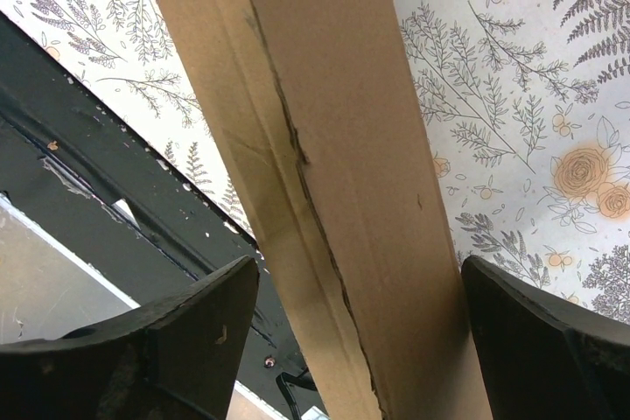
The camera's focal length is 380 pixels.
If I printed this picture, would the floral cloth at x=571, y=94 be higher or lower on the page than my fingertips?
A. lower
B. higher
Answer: B.
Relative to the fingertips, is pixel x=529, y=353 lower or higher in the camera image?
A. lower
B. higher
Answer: A.
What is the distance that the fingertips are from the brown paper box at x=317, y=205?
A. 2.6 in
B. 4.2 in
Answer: A.
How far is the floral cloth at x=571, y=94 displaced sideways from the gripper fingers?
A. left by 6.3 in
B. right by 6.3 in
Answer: B.
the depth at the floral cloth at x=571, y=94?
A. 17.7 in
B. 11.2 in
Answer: B.
